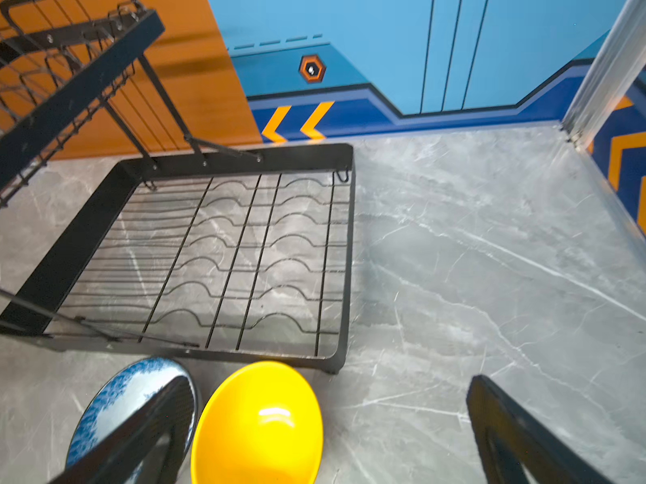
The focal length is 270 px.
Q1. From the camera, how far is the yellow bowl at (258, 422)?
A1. Roughly 271 mm.

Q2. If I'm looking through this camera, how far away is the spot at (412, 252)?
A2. Roughly 361 mm.

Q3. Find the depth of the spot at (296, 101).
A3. Roughly 502 mm.

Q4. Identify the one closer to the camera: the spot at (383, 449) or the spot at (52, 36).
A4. The spot at (383, 449).

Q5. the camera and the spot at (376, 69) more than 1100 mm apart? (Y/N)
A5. N.

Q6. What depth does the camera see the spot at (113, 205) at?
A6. Roughly 468 mm.

